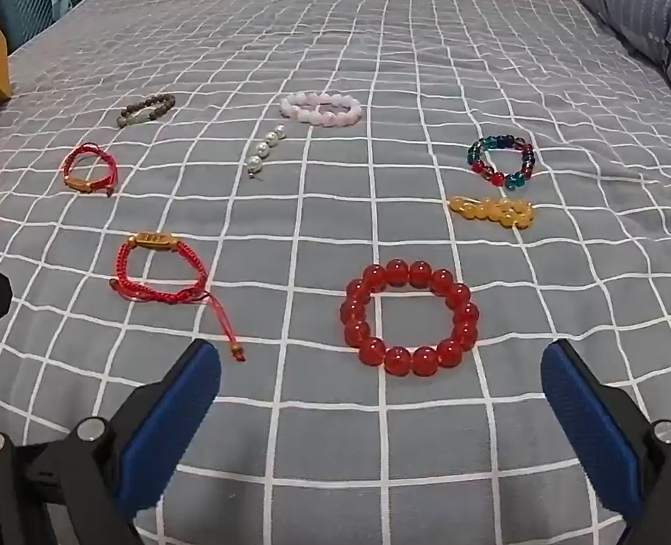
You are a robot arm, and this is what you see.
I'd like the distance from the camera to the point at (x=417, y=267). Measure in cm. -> approx. 23cm
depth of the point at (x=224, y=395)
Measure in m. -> approx. 0.19m
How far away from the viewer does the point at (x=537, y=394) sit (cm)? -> approx. 18cm
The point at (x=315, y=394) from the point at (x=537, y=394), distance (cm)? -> approx. 11cm
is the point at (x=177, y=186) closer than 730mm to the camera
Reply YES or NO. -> YES
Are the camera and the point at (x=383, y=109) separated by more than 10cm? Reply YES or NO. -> YES
